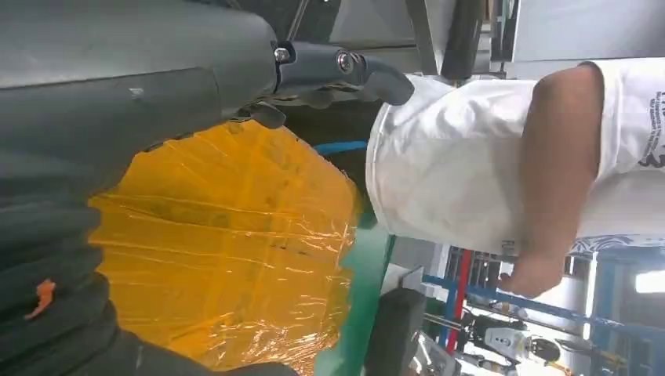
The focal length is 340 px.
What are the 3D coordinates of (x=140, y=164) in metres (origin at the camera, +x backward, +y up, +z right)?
(-0.259, 0.019, -0.152)

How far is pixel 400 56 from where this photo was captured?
99.5cm

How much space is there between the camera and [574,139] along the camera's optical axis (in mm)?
420

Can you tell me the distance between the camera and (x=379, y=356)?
36.42 inches

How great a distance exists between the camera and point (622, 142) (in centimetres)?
40.5

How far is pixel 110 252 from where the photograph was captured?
24.8 centimetres

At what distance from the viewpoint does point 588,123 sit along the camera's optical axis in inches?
16.22

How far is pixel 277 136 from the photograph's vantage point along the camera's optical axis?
399 millimetres

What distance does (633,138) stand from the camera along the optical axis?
401 mm

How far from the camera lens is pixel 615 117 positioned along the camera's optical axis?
0.400 metres
